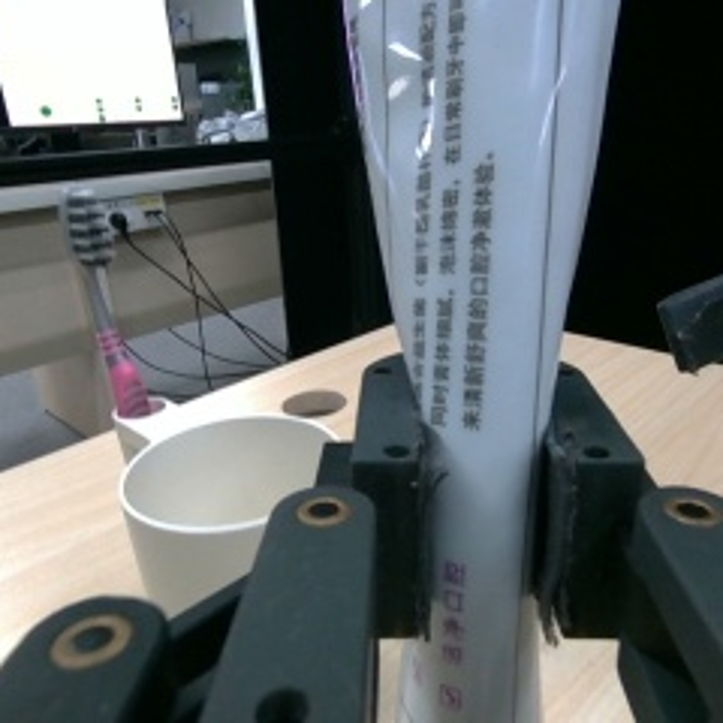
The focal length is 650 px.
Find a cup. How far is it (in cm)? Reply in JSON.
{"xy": [206, 483], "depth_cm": 24.8}
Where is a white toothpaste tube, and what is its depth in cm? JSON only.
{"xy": [480, 70], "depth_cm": 6.3}
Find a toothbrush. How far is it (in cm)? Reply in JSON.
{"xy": [88, 239], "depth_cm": 23.4}
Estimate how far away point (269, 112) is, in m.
1.181
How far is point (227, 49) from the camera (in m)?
3.359
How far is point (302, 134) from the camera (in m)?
1.210
